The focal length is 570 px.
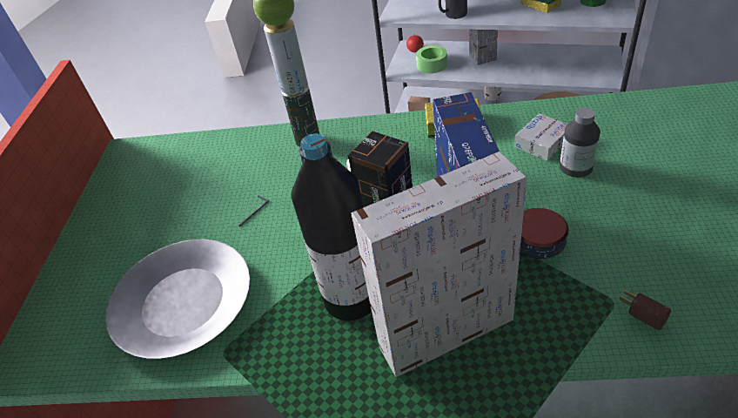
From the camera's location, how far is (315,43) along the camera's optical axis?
107.82 inches

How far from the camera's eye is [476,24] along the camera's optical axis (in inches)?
71.08

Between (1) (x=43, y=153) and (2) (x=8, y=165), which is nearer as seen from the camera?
(2) (x=8, y=165)

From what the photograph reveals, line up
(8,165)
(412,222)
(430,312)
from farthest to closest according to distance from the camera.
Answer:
1. (8,165)
2. (430,312)
3. (412,222)

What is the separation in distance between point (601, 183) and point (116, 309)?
84.2 cm

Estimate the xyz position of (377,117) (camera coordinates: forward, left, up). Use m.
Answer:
(1.219, -0.018, 0.196)

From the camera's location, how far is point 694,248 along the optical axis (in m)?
0.88

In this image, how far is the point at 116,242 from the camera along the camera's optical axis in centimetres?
104.9

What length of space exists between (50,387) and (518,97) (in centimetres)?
186.2

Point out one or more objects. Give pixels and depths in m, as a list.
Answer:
- can (301,115): 1.109 m
- bottle (331,229): 0.721 m
- box (443,259): 0.663 m
- plug (647,310): 0.781 m

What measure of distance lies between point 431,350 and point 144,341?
0.44m

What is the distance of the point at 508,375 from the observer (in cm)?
77.1

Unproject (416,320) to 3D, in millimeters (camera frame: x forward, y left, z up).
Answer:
(719, -60, -140)

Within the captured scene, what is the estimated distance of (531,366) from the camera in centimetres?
77.7

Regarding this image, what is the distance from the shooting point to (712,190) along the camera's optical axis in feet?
3.14

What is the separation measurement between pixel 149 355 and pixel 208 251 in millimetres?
207

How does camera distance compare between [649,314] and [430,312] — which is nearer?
[430,312]

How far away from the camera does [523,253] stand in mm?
913
